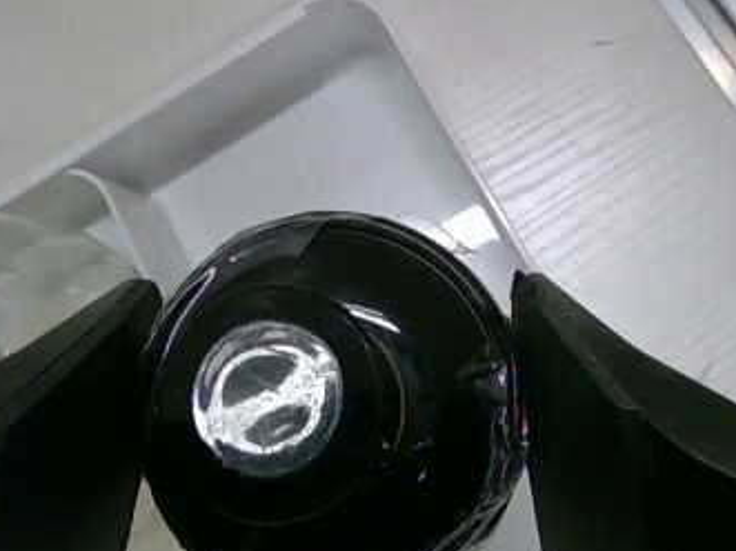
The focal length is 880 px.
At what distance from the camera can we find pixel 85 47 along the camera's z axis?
0.307m

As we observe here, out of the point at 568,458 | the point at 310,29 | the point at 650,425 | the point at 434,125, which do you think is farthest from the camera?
the point at 434,125

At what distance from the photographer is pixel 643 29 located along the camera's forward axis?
0.880ft

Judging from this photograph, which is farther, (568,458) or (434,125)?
(434,125)

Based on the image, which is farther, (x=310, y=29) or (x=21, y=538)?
(x=310, y=29)

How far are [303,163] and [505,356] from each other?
168mm

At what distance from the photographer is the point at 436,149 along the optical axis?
0.277m

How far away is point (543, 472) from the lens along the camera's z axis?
12.9 cm

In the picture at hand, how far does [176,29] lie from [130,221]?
0.250 feet

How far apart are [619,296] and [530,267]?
27mm

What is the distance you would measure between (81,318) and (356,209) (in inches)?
6.39

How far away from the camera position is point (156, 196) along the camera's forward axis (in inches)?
11.43

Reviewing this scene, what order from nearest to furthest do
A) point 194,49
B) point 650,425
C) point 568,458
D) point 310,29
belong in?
1. point 650,425
2. point 568,458
3. point 310,29
4. point 194,49

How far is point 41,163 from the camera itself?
306mm

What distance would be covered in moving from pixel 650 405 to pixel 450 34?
20.9 centimetres

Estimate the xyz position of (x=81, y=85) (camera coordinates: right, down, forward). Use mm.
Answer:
(-102, -67, 306)

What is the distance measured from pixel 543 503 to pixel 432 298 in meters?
0.033

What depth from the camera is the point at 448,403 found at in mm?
123

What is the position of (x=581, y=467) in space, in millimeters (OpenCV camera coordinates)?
(25, 22, 105)

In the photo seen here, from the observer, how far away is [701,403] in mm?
92

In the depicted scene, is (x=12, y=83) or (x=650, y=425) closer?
(x=650, y=425)

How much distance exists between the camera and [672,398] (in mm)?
93

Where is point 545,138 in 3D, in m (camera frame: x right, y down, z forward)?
(0.055, -0.043, 0.270)
